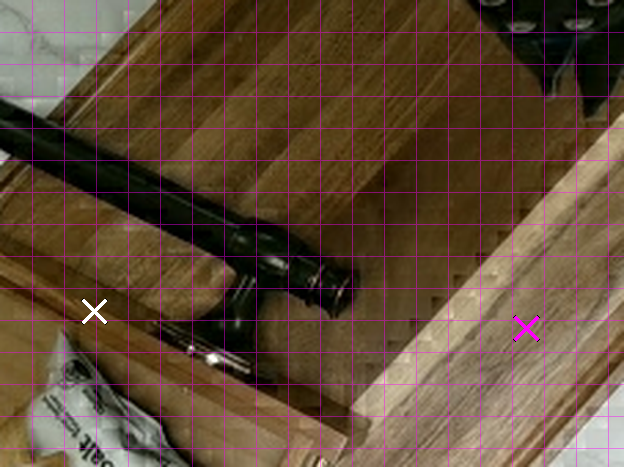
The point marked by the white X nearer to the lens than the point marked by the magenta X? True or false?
True
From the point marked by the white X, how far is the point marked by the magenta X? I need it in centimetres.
Roughly 20.1 cm in a straight line.
